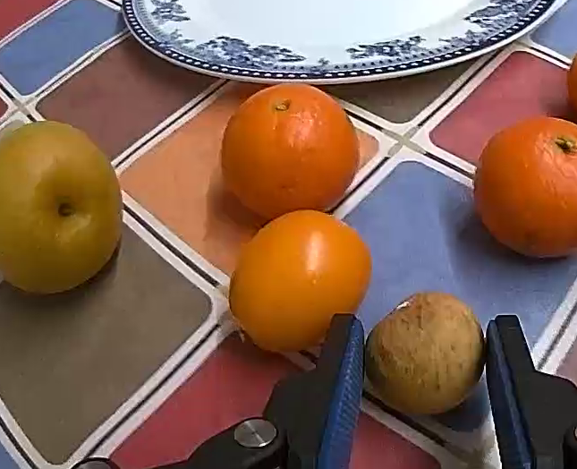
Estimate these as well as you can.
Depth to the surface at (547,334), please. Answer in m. About 0.132 m.
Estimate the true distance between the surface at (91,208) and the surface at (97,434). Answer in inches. About 2.4 in.
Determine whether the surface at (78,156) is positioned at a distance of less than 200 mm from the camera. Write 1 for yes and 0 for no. 1
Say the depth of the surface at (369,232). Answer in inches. About 6.3 in.
